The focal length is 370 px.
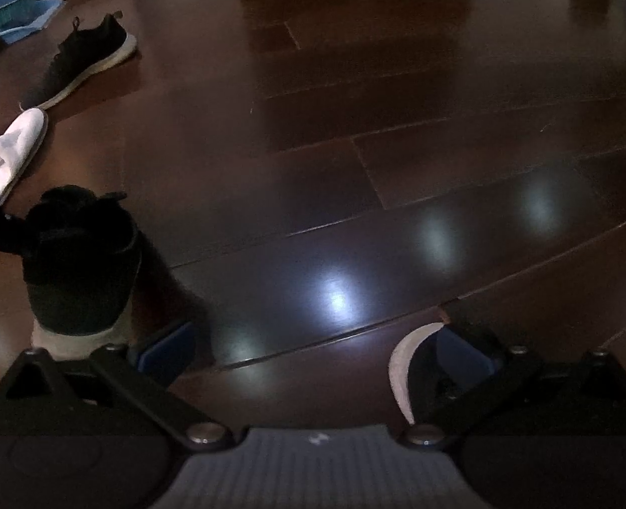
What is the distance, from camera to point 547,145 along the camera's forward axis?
450mm

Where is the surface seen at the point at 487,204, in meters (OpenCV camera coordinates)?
(0.206, -0.057, 0.406)

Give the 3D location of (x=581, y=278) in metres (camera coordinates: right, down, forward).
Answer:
(0.312, 0.031, 0.356)

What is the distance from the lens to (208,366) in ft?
1.11

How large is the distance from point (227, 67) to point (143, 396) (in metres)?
0.60

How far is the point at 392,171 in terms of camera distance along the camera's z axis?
433 mm

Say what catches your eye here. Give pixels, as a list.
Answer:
- blue dustpan (20, 10)

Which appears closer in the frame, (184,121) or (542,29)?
(184,121)

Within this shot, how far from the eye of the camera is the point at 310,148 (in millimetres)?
455

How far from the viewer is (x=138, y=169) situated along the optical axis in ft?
1.50

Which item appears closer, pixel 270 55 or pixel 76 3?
pixel 270 55

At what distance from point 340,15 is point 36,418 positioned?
0.76 metres

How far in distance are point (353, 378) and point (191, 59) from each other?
0.58 metres

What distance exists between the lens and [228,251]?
0.39 metres

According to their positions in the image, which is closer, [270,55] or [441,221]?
[441,221]

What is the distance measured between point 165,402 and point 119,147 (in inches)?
20.41

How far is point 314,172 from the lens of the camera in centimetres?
43.7

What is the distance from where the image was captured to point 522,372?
0.08 metres
